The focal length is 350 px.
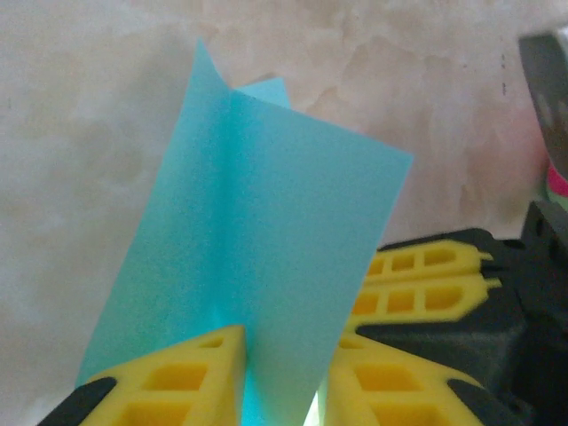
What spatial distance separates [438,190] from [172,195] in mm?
124

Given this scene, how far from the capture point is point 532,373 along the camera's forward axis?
0.086 m

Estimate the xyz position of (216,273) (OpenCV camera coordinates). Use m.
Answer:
(-0.021, 0.020, 0.118)

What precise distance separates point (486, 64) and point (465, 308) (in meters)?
0.147

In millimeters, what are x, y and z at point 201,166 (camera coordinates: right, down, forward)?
(-25, -16, 114)

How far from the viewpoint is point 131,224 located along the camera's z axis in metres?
0.105

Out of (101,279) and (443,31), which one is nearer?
(101,279)

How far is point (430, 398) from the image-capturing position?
5.9 cm

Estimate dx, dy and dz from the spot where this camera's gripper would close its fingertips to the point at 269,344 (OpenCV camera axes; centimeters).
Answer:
(-0.3, -0.3, -0.9)

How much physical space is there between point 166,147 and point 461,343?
0.097 m

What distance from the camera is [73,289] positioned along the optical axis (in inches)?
3.90

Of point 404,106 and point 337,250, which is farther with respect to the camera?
point 404,106

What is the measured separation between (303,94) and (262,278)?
0.241 ft

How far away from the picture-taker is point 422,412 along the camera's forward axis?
0.059m

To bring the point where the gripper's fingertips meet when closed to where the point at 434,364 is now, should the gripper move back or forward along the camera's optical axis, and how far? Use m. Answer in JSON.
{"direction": "back", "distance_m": 0.024}

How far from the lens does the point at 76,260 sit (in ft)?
0.325

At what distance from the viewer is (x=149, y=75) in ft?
0.344

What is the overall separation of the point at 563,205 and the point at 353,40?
0.152m

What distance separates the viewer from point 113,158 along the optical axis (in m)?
0.102

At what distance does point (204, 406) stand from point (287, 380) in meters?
0.027

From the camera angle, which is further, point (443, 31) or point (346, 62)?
point (443, 31)

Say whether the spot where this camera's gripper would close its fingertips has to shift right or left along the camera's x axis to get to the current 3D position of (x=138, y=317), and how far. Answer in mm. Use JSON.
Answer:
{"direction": "left", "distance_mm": 44}

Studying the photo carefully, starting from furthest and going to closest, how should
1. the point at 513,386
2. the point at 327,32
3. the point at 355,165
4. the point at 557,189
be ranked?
the point at 557,189 → the point at 327,32 → the point at 513,386 → the point at 355,165

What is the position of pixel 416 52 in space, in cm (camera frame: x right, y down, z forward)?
(6.2, -7.3, 15.4)

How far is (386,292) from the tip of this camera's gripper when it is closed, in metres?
0.037

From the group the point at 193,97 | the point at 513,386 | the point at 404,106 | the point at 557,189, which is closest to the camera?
the point at 513,386

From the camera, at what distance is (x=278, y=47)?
123 millimetres
